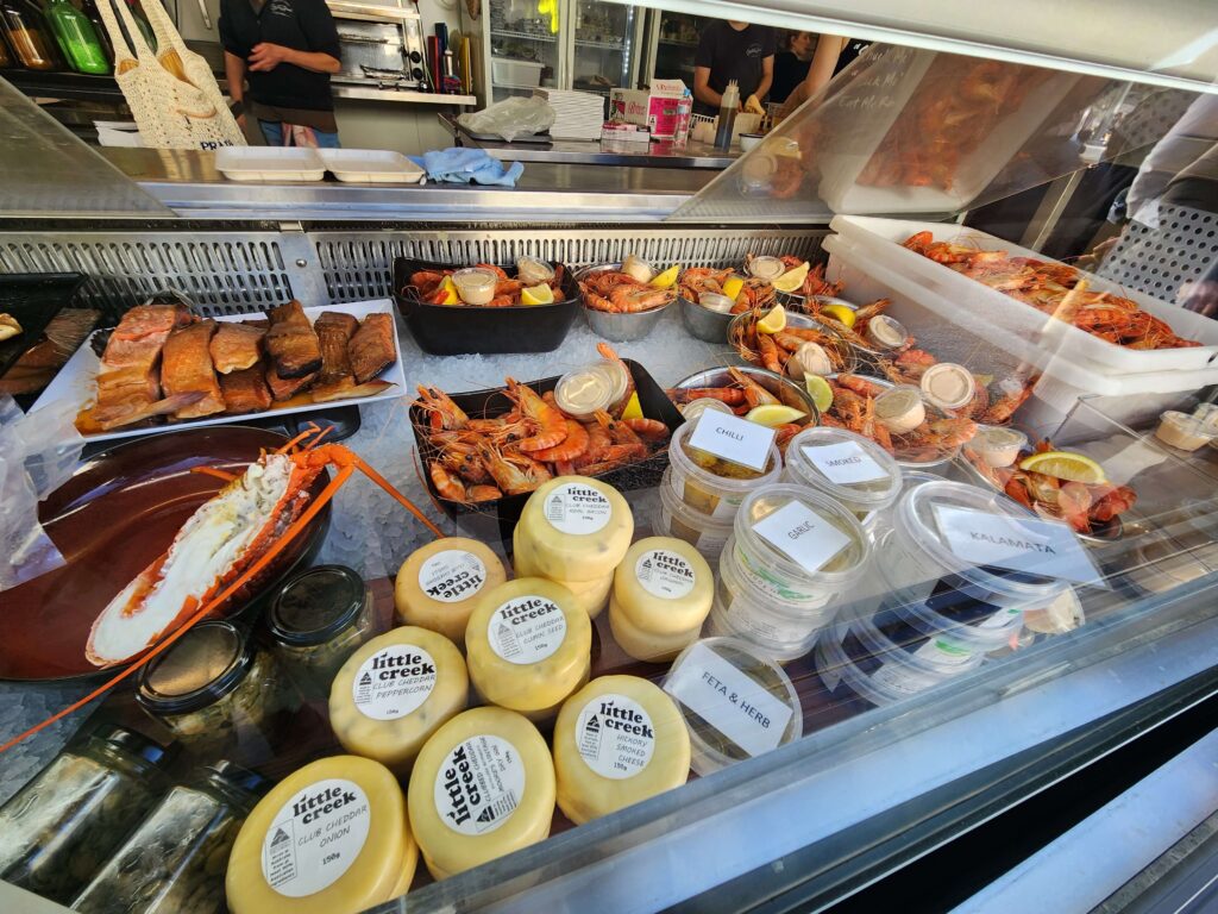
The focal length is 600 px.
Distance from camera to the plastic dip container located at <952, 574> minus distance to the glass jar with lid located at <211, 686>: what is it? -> 6.8 cm.
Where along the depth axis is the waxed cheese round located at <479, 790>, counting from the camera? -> 27.2 cm.
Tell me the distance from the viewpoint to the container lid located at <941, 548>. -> 35.9 cm.
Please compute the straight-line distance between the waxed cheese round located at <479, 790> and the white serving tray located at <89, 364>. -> 52.1 cm.
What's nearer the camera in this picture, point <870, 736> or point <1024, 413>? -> Point <870, 736>.
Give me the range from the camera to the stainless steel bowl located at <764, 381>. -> 60.3 cm.
